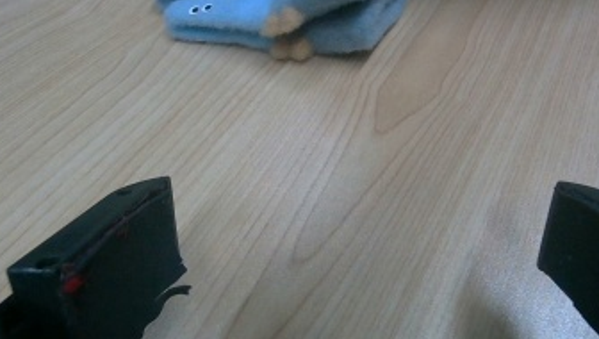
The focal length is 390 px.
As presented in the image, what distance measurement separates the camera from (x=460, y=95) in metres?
0.154

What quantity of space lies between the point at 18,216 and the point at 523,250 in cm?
17.1

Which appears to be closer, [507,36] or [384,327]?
[384,327]

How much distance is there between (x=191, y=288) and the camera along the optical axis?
118 mm

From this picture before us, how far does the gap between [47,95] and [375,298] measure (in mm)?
170

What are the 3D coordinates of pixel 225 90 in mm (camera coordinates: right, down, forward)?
(-32, -34, 171)

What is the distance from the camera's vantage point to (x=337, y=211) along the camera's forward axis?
128 mm

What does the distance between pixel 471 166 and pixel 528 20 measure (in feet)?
0.312

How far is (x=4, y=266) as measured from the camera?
0.431ft

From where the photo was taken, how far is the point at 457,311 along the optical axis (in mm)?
105

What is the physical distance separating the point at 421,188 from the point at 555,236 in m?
0.051

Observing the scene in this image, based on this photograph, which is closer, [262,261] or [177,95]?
[262,261]

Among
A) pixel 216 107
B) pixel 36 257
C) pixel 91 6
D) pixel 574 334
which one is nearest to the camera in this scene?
pixel 36 257

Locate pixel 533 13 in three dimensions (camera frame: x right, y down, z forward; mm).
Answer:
(112, -75, 180)

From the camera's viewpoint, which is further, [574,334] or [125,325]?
[574,334]

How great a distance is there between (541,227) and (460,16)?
114 mm

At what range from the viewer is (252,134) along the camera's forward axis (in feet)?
0.503

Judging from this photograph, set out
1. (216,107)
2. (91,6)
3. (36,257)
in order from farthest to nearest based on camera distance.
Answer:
1. (91,6)
2. (216,107)
3. (36,257)

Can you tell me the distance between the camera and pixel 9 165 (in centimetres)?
15.9

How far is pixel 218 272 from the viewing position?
121mm

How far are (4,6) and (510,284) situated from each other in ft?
0.966

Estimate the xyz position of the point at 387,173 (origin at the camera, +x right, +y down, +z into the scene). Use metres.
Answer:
(0.031, 0.002, 0.135)

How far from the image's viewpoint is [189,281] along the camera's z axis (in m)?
0.120
